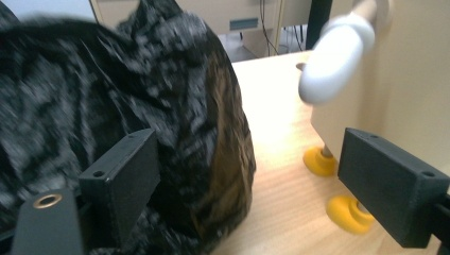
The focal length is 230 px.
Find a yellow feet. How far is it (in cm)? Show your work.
Pixel: (353, 220)
Endpoints: (339, 225), (357, 207)
Span in pixels = sqrt((357 - 339)**2 + (225 - 207)**2) = 25 px
Physical span ~ 2.7 cm
Depth = focal length * physical span / span in pixels = 230 * 2.7 / 25 = 24.8 cm
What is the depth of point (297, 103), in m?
0.44
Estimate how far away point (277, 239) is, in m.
0.24
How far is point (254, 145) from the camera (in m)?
0.35
